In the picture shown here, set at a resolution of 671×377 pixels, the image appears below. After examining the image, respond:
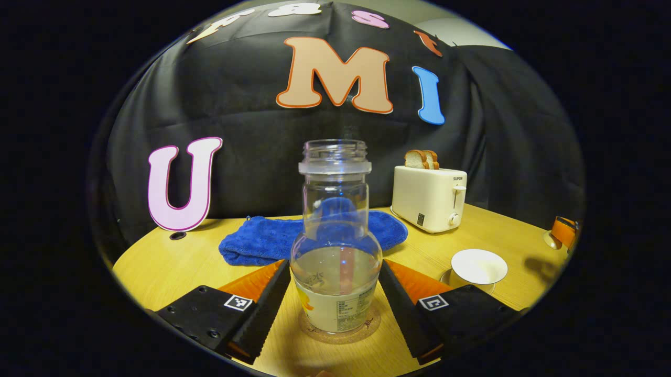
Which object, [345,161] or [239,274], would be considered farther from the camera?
[239,274]

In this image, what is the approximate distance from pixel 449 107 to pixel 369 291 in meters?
0.781

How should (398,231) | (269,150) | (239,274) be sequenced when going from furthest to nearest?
(269,150) → (398,231) → (239,274)

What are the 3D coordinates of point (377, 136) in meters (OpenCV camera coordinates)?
(0.127, -0.197, 0.499)

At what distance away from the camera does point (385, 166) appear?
1.742 feet

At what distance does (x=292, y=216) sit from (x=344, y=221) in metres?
0.418

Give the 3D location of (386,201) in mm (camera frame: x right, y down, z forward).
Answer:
(170, 39, 562)

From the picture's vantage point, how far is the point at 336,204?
90 mm

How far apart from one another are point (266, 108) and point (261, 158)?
0.580 feet

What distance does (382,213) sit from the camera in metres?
0.316

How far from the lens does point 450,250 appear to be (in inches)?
10.10

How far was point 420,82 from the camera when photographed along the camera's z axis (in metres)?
0.469

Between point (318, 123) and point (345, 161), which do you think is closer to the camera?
point (345, 161)

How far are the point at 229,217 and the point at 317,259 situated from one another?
0.486 meters

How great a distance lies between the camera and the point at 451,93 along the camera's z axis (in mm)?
496

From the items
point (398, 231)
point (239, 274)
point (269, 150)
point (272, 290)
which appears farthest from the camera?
point (269, 150)

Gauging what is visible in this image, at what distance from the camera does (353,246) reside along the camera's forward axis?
95 mm

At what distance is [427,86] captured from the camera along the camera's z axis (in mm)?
477

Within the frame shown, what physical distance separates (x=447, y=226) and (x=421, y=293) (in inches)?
12.89

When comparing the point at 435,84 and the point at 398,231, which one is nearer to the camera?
the point at 398,231

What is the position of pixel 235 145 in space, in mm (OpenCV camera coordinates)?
(-302, -156, 417)

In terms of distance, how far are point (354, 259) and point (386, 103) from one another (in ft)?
1.811

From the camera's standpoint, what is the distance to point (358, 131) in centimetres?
48.3
